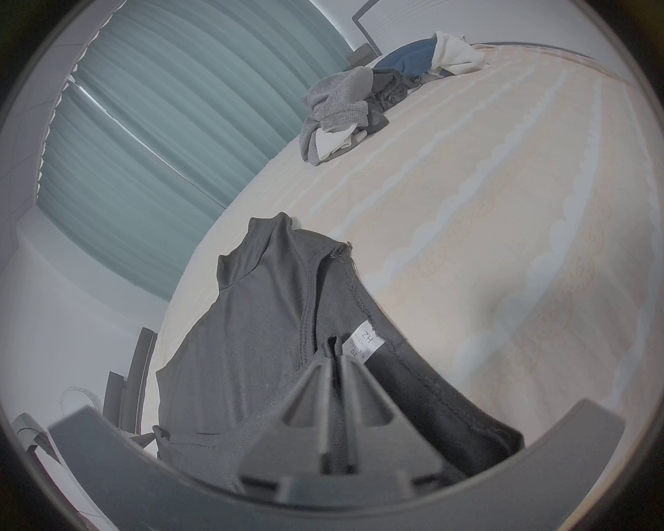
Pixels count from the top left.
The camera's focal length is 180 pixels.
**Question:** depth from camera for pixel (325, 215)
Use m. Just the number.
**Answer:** 0.213

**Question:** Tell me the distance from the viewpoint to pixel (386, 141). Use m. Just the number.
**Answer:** 0.226

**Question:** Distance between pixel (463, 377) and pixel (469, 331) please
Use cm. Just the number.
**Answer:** 2.3

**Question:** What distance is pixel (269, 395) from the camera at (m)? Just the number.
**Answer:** 0.122

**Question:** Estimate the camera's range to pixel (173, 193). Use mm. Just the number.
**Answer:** 1251

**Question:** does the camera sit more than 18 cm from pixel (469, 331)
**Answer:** no

